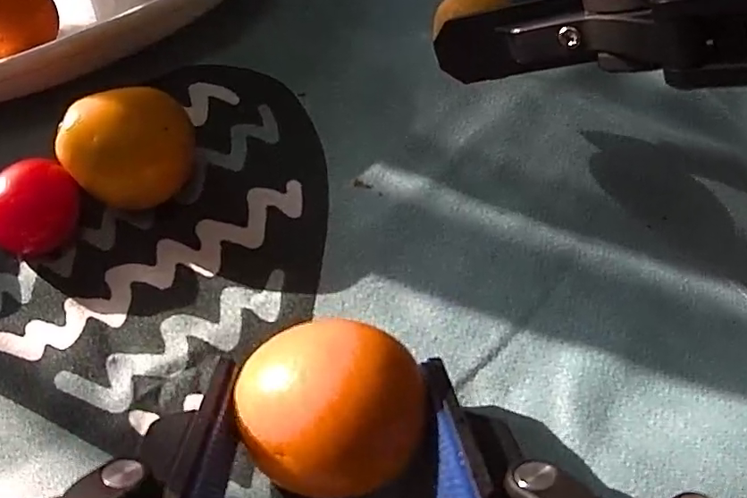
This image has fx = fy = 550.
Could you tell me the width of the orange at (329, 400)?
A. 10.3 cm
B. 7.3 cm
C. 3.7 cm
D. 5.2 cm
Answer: C
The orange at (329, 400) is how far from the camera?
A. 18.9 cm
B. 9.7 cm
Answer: B
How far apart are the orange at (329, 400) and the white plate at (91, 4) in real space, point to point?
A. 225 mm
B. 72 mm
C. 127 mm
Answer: A
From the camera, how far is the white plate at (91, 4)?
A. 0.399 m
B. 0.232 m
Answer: B
